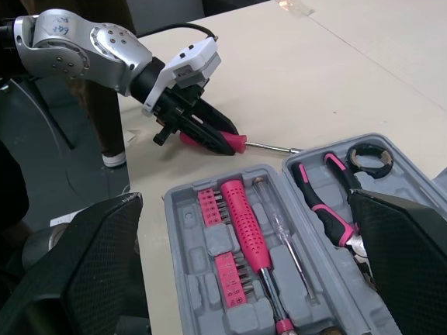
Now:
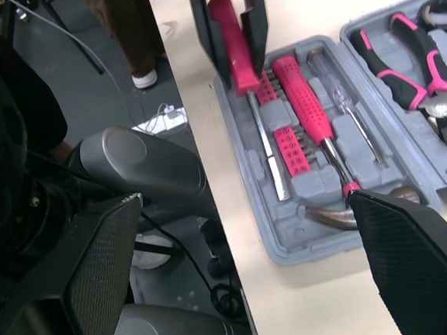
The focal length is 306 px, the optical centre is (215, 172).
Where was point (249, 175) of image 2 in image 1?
[185, 304]
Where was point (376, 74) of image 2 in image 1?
[311, 207]
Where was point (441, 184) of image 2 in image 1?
[365, 328]
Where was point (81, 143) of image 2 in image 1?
[24, 241]
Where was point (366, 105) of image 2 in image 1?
[301, 237]
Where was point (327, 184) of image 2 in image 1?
[261, 319]
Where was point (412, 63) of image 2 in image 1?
[343, 198]
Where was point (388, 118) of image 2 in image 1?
[319, 253]
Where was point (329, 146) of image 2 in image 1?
[265, 277]
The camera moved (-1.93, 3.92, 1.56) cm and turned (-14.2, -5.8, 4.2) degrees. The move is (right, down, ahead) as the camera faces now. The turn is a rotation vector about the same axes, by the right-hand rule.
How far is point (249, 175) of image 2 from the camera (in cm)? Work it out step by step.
Same point in image 1: (185, 304)
Lens distortion: small
Corrected for the turn = (185, 304) rotated by (14.2, 5.8, -4.2) degrees = (224, 222)
Shift in y = 222 - 175 = 47 px
Pixels from centre = 222 - 172 = 50 px
Depth = (focal length · move down - pixels from centre · move ahead) / shift = (306 · 3.92 - 50 · 1.56) / 47 = (1199.52 - 78) / 47 = 1121.52 / 47 = 23.9 cm
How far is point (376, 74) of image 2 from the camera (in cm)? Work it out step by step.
Same point in image 1: (311, 207)
Lens distortion: small
Corrected for the turn = (311, 207) rotated by (14.2, 5.8, -4.2) degrees = (347, 122)
Shift in y = 122 - 74 = 48 px
Pixels from centre = 122 - 172 = -50 px
Depth = (focal length · move down - pixels from centre · move ahead) / shift = (306 · 3.92 - (-50) · 1.56) / 48 = (1199.52 - (-78)) / 48 = 1277.52 / 48 = 26.6 cm
